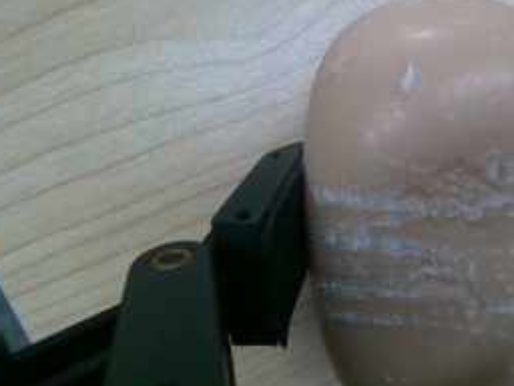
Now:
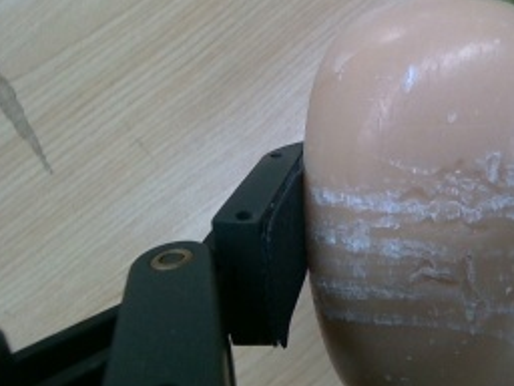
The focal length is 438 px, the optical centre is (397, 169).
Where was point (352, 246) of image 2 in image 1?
moved
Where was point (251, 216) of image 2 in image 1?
on the gripper
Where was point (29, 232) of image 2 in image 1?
out of view
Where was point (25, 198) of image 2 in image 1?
out of view
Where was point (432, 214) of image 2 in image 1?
moved
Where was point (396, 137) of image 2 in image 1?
moved
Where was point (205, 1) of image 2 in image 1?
out of view
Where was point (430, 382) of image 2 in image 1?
moved
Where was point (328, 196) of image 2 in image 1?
moved
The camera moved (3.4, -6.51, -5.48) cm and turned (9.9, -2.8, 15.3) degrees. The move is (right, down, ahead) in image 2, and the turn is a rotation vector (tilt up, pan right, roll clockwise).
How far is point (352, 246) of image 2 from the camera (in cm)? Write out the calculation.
Same point in image 1: it moved, so can't triangulate
Depth: about 7.2 cm
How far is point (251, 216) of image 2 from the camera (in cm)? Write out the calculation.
Same point in image 1: it moves with the camera, so can't triangulate
Depth: about 6.8 cm
